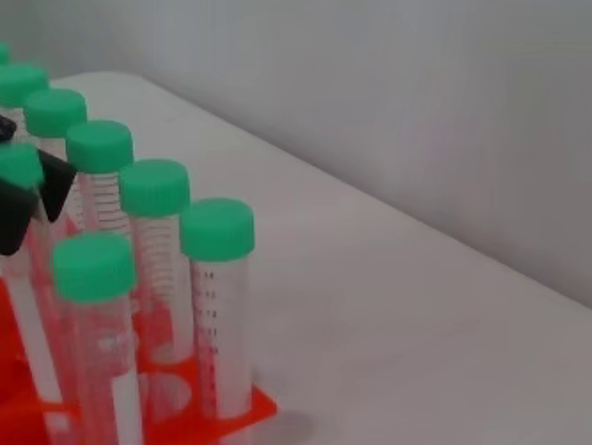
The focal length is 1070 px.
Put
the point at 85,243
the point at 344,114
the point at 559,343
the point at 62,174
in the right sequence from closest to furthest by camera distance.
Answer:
the point at 85,243 → the point at 62,174 → the point at 559,343 → the point at 344,114

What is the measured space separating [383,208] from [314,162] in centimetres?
6.5

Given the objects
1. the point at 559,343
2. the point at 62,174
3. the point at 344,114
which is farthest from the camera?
the point at 344,114

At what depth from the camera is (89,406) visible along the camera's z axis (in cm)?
30.4

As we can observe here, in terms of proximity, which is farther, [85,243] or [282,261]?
[282,261]

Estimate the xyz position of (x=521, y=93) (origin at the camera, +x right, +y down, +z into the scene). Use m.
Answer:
(0.107, -0.061, 0.504)

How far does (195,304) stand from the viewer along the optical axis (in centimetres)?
31.0

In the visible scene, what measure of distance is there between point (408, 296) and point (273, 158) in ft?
0.600

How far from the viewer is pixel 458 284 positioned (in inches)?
20.99

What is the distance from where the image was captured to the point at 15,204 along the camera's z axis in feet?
1.017

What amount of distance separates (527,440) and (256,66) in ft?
1.076

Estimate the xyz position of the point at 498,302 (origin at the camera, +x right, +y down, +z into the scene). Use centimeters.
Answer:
(9.9, 3.9, 51.9)

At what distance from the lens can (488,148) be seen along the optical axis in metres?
0.532

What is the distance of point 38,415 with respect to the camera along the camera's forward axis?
13.87 inches

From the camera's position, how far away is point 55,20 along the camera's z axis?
2.797 feet

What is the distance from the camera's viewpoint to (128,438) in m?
0.308

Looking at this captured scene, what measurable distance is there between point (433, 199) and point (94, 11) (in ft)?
1.129

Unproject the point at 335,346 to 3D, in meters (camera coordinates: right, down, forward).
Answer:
(0.018, 0.056, 0.484)

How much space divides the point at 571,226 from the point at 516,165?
1.61 inches

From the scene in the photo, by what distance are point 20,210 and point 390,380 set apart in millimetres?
204

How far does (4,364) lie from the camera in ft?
1.314

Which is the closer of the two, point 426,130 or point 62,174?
point 62,174
